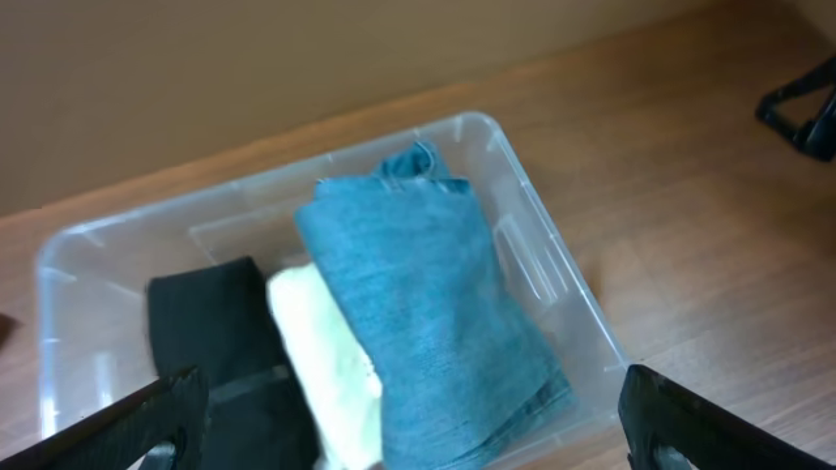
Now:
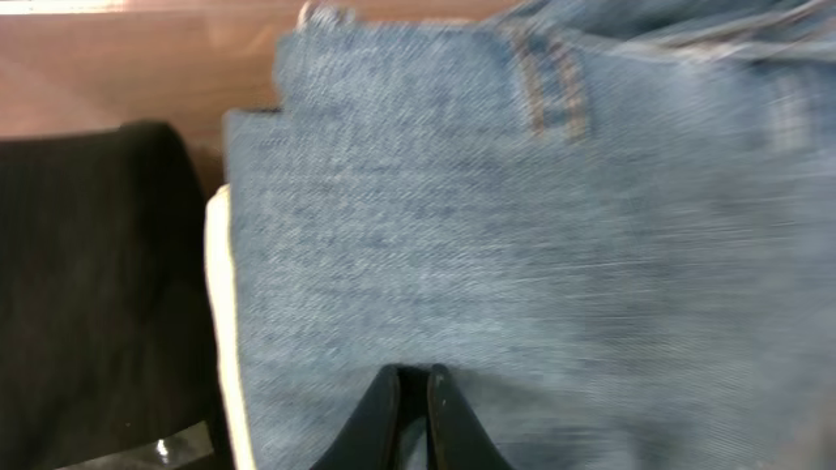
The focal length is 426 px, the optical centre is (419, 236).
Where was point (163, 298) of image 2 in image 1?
[264, 317]
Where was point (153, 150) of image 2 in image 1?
[250, 265]
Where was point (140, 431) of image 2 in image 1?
[264, 366]
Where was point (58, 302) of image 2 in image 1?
[229, 319]
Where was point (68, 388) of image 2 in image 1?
[237, 350]
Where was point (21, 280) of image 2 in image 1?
[217, 313]
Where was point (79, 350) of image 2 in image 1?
[238, 336]
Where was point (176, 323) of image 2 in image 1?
[270, 326]
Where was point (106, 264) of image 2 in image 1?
[242, 305]
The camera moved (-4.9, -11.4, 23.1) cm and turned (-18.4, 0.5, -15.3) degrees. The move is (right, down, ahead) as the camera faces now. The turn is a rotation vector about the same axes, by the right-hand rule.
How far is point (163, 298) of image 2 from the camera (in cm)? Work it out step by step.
In image 1: (264, 317)
Lens distortion: small
Without the rotation = (264, 317) rotated by (18.4, -0.5, 15.3) degrees = (261, 136)
Parallax in y = 136 - 298 = -162 px
Pixels from centre = 136 - 236 = -100 px
Depth = (focal length · move down - pixels from centre · move ahead) / parallax = (426 · (-11.4) - (-100) · 23.1) / (-162) = (-4856.4 - (-2310)) / (-162) = -2546.4 / (-162) = 15.7 cm
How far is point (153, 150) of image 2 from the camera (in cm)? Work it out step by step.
In image 1: (250, 265)
Lens distortion: small
Without the rotation = (250, 265) rotated by (18.4, -0.5, 15.3) degrees = (255, 78)
Parallax in x = 255 - 153 = 102 px
Pixels from centre = 255 - 419 = -164 px
Depth = (focal length · move right - pixels from centre · move ahead) / parallax = (426 · (-4.9) - (-164) · 23.1) / 102 = (-2087.4 - (-3788.4)) / 102 = 1701 / 102 = 16.7 cm
